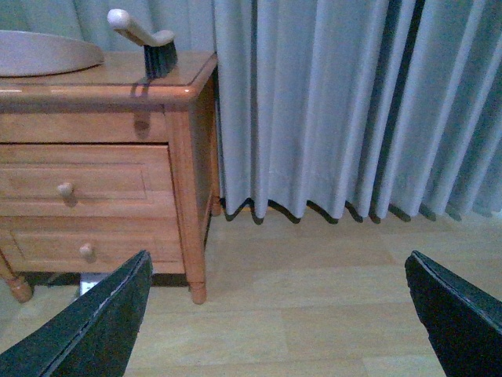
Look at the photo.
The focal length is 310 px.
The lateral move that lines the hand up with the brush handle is 18.1 cm left.
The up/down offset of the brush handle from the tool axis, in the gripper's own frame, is 6.0 cm up.
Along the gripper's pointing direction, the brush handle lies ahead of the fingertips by 38.9 cm.
